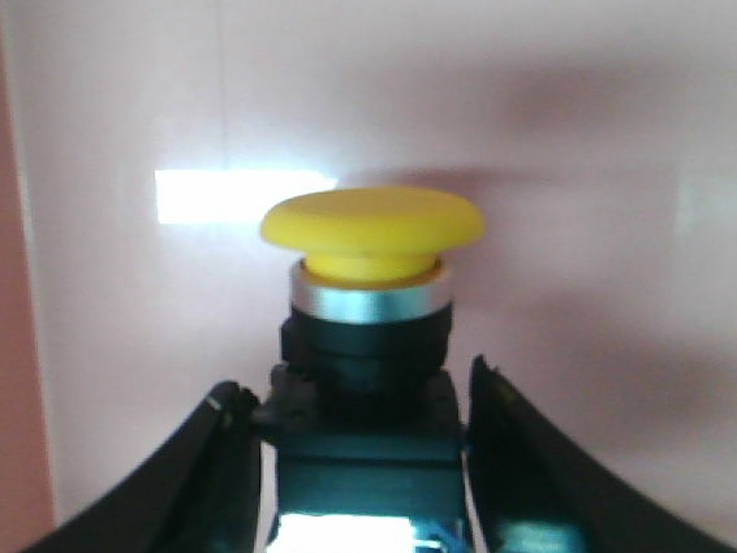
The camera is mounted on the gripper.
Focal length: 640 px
**Which is at less depth: point (18,433) or point (339,212)?**
point (339,212)

**Could you work out the distance between point (50,188) and point (18,433), in millimetres?**
approx. 70mm

**Tell me how far into the scene point (715,539) sits, measured from the camera. Give it in millimetres.**
approx. 70mm

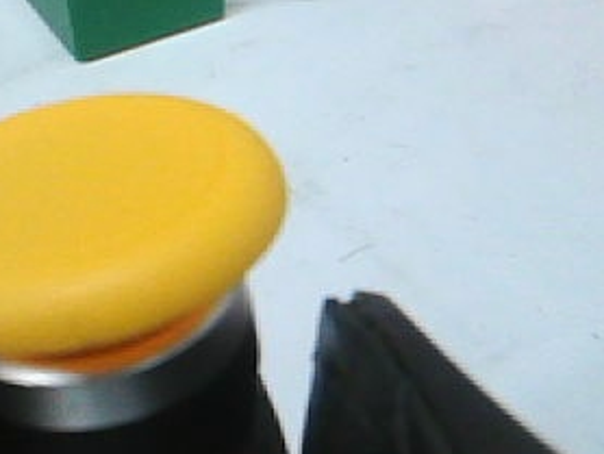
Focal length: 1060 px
**Which is at less depth: point (329,133) or point (294,405)?**
point (294,405)

**Could you work out the distance between point (294,405) and point (329,133), in millimetres?**
approx. 87mm

**Tell me how far into the scene point (94,81) sits, measured from the camera. Give it in millimetres.**
approx. 291mm

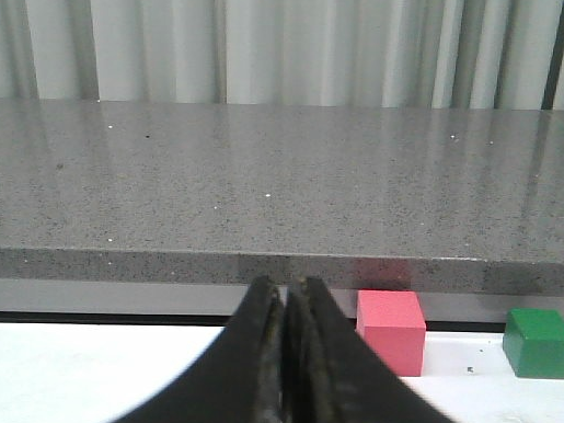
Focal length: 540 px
**Which is at less depth: point (517,422) or point (355,27)?**
point (517,422)

**Could you work out the distance between point (311,362) and point (76,404), in millimetres?**
approx. 488mm

**Tell me how far into the scene point (175,285) sits, measured from the camera. Give it in millimetres.**
approx. 600mm

